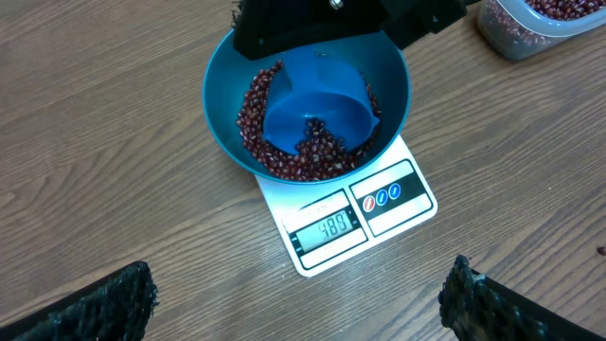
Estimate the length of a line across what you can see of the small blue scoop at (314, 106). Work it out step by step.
True size ≈ 9.2 cm
Edge pixels: (270, 84), (370, 134)
Apparent size = √((370 − 270)² + (134 − 84)²) = 112 px
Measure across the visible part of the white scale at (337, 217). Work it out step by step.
True size ≈ 15.2 cm
Edge pixels: (279, 229), (418, 166)
Apparent size = √((418 − 279)² + (229 − 166)²) = 153 px
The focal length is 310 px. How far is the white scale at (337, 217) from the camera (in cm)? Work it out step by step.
Depth = focal length × true size / apparent size = 310 × 15.2 / 153 = 30.8 cm
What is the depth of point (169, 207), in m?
0.325
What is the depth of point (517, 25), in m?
0.308
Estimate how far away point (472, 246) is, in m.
0.304
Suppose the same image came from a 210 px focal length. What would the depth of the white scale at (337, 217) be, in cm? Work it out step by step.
Depth = focal length × true size / apparent size = 210 × 15.2 / 153 = 20.9 cm
